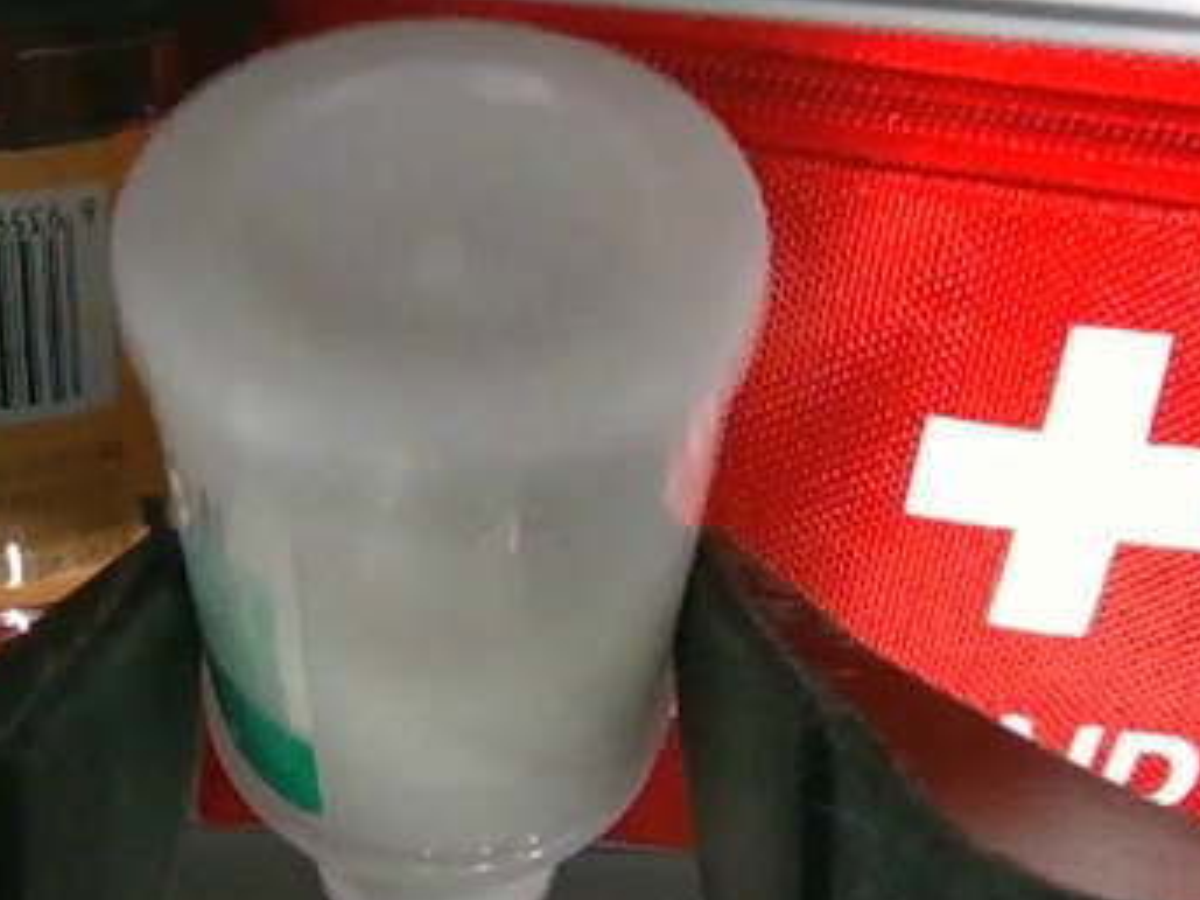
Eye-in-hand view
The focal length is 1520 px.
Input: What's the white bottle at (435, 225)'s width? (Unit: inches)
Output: The width of the white bottle at (435, 225) is 1.7 in.
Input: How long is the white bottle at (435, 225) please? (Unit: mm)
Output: Physically, the white bottle at (435, 225) is about 77 mm in length.
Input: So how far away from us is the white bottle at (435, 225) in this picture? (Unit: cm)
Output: The camera sees the white bottle at (435, 225) at a depth of 11.4 cm.
